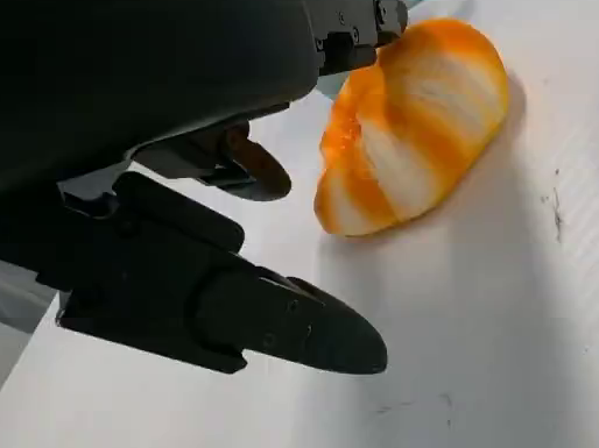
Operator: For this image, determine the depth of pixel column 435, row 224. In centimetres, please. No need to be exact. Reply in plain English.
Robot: From where the picture was taken, pixel column 435, row 224 is about 18 cm away.
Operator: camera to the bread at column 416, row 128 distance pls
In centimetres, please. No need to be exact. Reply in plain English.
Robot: Measured from the camera, the bread at column 416, row 128 is 17 cm away.
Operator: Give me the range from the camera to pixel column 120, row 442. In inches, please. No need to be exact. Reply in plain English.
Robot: In this image, the depth of pixel column 120, row 442 is roughly 10 in.
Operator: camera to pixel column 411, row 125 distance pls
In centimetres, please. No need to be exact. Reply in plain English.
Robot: Pixel column 411, row 125 sits 17 cm from the camera.
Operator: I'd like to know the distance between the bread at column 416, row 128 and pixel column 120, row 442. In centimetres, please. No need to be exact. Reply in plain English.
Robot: The Euclidean distance from the bread at column 416, row 128 to pixel column 120, row 442 measures 22 cm.
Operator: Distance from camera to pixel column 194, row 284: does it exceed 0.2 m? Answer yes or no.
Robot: No.
